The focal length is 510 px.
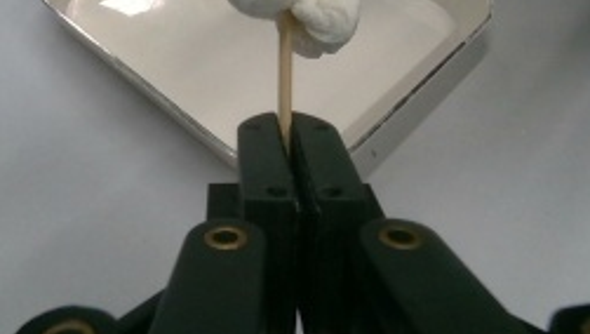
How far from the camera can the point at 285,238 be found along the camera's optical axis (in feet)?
0.259

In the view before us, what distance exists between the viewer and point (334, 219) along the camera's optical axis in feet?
0.253

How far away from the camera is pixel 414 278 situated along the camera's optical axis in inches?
2.54

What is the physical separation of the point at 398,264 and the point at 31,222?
122 millimetres

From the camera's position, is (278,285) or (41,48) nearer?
(278,285)

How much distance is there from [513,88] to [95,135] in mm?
166

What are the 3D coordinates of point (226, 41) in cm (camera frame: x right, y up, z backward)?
(-2.8, 5.2, -20.6)

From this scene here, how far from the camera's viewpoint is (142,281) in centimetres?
14.3

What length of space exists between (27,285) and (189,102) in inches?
3.22

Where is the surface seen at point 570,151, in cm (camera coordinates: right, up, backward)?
(10.0, 0.6, -20.1)

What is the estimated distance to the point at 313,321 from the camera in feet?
0.262

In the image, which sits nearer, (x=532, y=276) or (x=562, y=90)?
(x=532, y=276)

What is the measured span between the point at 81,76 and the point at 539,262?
0.554ft

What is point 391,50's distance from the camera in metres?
0.217

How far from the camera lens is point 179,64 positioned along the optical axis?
0.193m

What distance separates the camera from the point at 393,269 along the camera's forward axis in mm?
66

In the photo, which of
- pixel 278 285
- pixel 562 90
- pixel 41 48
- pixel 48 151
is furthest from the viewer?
pixel 562 90
